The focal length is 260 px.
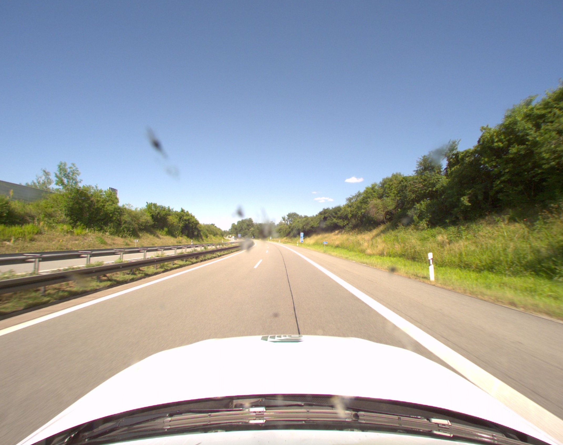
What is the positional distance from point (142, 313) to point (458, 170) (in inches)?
777

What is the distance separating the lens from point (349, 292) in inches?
281

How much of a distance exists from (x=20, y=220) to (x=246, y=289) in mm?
30230

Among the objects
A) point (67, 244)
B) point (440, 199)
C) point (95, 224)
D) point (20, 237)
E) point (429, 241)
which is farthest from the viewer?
point (95, 224)

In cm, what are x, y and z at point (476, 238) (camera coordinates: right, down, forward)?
(1048, 87, 1388)

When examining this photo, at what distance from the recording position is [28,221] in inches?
1046

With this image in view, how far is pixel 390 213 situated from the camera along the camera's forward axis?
103 feet

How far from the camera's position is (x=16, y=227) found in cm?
2417

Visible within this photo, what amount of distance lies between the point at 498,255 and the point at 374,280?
19.4 feet

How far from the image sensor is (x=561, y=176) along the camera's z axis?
41.4 ft

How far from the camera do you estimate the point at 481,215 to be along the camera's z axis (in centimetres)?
1711

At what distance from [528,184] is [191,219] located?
224ft

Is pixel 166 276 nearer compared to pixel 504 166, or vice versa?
pixel 166 276

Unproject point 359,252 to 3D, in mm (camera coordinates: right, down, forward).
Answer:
(8551, 3270, 27990)

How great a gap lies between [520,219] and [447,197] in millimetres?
7483

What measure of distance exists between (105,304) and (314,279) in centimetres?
676

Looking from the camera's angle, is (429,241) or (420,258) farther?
(429,241)

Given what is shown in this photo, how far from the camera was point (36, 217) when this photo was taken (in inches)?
1096

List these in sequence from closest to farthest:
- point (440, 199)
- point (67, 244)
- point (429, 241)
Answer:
point (429, 241) → point (440, 199) → point (67, 244)

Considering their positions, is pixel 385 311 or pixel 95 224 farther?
pixel 95 224

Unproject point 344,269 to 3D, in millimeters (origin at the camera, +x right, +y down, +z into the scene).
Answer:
(3136, 2331, 12709)

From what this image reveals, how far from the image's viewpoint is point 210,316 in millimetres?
5065

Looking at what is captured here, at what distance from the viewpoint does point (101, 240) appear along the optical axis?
33.5 metres
